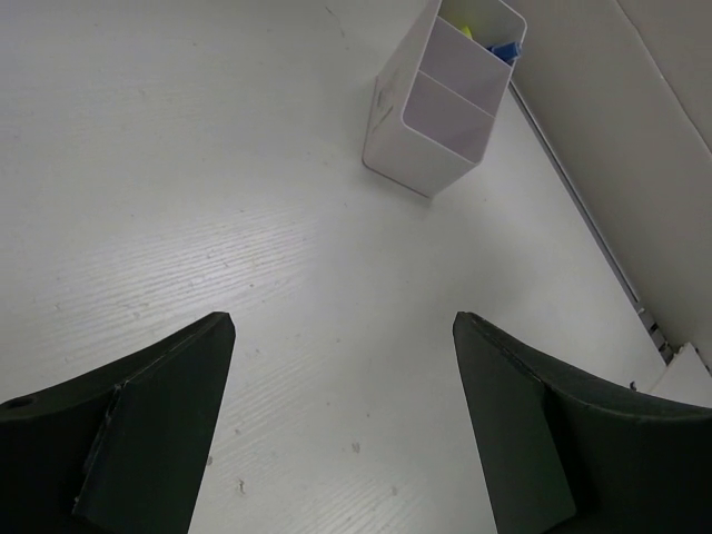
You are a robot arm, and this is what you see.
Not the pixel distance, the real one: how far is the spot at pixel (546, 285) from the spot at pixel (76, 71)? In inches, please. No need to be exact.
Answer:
Straight line: 20 in.
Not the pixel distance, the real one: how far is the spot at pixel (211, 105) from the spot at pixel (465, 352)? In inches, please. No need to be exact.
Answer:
Straight line: 13 in.
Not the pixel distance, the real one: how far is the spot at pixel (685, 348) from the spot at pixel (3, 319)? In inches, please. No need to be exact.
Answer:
Straight line: 31 in.
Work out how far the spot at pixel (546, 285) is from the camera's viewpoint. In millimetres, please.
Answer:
Its depth is about 519 mm.
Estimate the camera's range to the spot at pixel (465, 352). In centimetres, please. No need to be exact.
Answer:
The depth is 13 cm.
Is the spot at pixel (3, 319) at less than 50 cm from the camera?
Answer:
Yes
